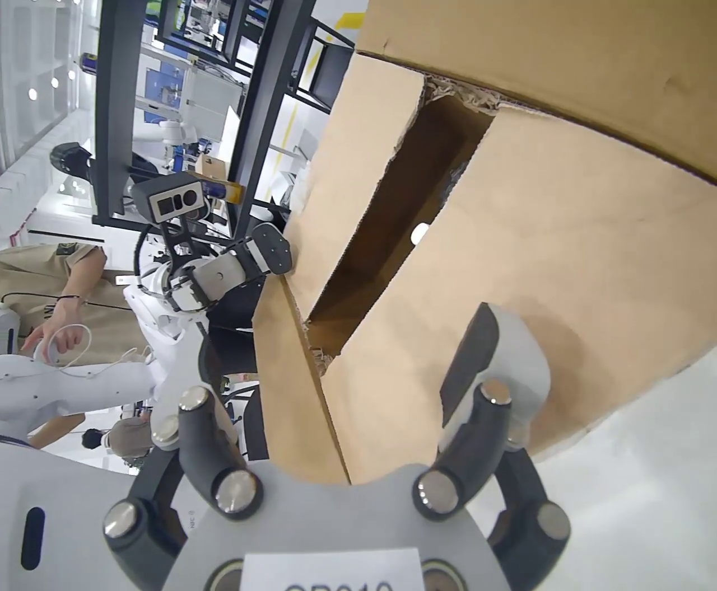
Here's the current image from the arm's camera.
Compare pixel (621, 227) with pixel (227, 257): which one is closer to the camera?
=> Pixel (621, 227).
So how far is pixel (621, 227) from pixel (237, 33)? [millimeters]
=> Around 1792 millimeters.
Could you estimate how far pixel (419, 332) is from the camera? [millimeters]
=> The depth is 157 millimeters.
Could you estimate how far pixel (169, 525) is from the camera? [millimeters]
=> I'd estimate 62 millimeters.
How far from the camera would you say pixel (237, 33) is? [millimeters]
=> Looks like 1210 millimeters.
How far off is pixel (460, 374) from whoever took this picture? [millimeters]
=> Its depth is about 84 millimeters.
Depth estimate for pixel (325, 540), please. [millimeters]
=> Somewhere near 51 millimeters.
